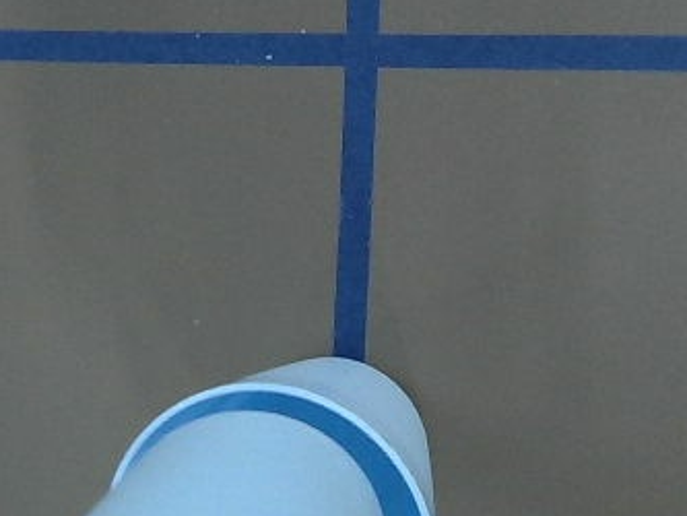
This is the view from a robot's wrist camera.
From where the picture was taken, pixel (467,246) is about 28.3 centimetres away.
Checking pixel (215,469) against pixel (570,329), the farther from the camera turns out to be pixel (570,329).
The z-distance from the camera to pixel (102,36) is 29.7 centimetres.
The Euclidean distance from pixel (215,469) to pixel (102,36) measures 18.7 centimetres.
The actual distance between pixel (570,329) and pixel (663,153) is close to 5.7 centimetres.
